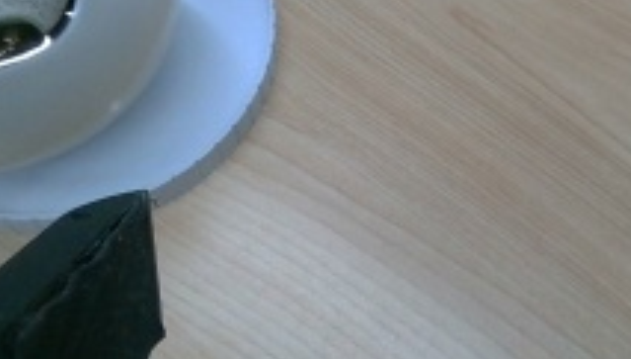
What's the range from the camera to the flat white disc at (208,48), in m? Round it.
0.26 m

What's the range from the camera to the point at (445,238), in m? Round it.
0.24 m

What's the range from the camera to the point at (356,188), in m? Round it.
0.25 m

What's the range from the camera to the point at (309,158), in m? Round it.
0.26 m

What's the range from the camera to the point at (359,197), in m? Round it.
0.25 m

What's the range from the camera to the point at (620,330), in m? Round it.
0.23 m

